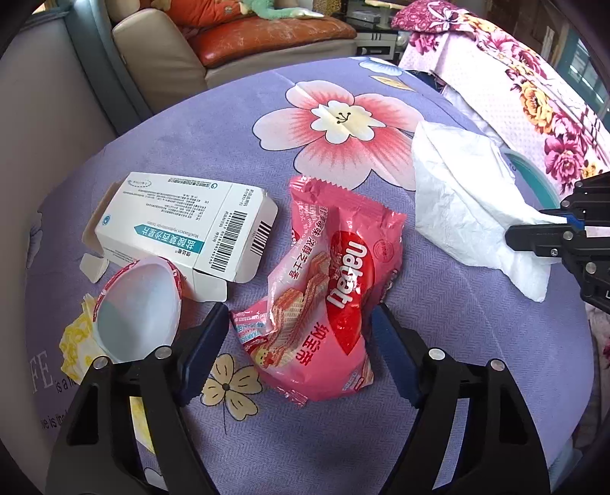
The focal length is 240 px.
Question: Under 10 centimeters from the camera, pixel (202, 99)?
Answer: no

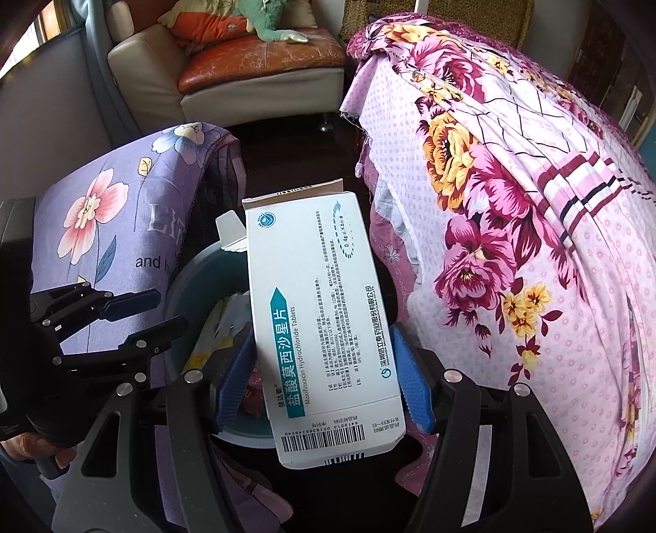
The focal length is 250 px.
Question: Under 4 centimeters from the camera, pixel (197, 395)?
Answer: no

